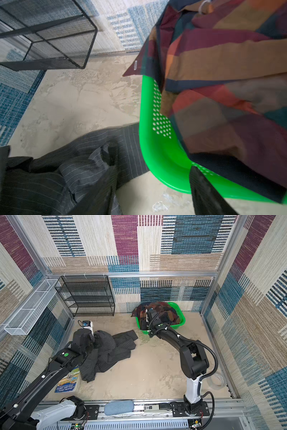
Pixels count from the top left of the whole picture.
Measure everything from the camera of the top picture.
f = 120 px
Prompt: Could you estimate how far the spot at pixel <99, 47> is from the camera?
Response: 17.2 inches

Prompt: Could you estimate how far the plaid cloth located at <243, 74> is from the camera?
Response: 4.4 inches

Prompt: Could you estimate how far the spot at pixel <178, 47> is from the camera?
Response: 7.1 inches

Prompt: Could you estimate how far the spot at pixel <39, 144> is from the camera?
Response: 16.1 inches

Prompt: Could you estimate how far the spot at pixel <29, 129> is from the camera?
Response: 18.0 inches

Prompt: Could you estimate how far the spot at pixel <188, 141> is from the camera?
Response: 5.3 inches

